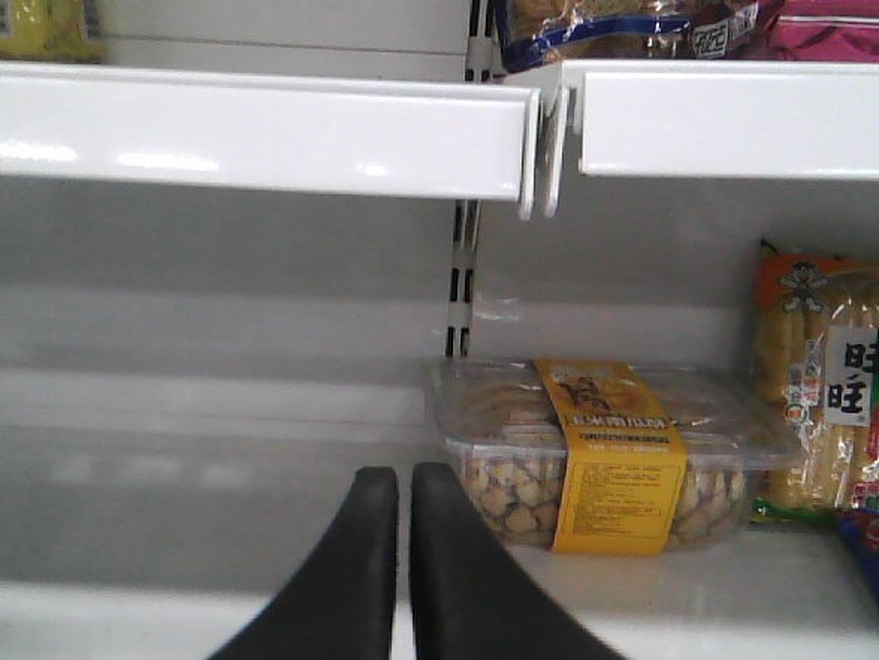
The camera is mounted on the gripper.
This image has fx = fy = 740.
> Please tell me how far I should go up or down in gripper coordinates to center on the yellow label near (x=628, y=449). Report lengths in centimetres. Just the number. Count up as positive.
-15.9
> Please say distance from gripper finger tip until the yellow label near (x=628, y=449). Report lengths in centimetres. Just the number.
36.5
